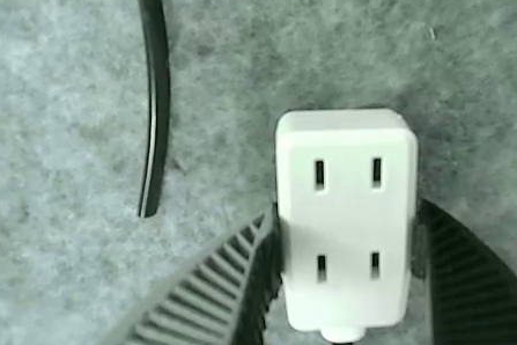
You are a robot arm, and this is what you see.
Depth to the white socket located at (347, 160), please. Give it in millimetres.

Roughly 101 millimetres.

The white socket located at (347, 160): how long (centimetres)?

That's around 5.1 centimetres.

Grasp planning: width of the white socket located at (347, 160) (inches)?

I'd put it at 1.0 inches.

